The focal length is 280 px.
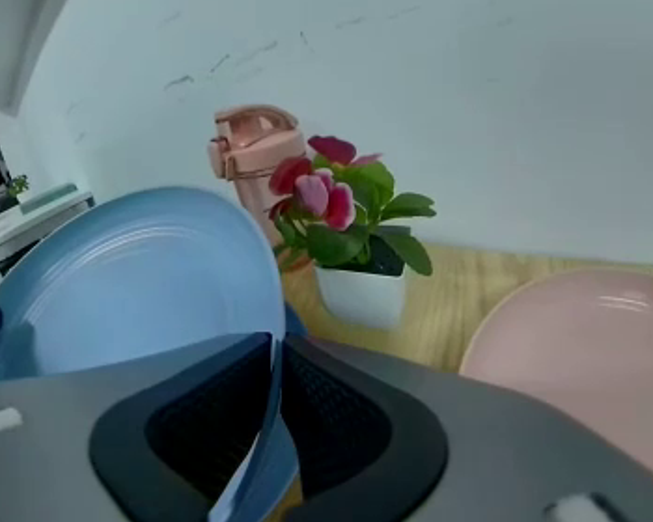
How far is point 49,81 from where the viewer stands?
22.53 inches

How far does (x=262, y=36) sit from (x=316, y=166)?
211 millimetres

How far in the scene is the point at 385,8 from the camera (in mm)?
190

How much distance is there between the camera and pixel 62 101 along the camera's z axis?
23.18 inches

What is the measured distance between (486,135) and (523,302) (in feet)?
0.48

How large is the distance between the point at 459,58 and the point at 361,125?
11.6 centimetres

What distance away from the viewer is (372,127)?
26.9 centimetres

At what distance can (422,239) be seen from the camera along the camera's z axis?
12.63 inches

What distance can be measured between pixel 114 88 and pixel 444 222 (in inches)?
26.59

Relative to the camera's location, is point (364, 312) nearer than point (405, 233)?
No

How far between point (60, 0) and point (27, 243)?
800mm

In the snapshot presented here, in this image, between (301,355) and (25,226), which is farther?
(25,226)

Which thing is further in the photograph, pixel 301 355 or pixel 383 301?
pixel 383 301

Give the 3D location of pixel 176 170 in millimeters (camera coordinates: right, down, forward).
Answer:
(-286, -166, 466)

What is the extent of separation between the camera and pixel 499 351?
20.3 centimetres

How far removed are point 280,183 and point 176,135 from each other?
0.36m

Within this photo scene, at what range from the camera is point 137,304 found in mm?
154

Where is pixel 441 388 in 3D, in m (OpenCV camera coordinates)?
(0.034, 0.038, 0.081)

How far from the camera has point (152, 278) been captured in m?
0.16

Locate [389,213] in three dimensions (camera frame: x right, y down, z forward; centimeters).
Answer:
(4.1, -3.0, 18.3)

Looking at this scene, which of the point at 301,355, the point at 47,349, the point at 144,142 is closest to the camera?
the point at 301,355

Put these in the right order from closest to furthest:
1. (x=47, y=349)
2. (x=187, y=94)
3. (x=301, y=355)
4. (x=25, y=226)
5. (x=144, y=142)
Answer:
(x=301, y=355)
(x=47, y=349)
(x=187, y=94)
(x=144, y=142)
(x=25, y=226)

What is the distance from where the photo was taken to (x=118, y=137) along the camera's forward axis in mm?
513
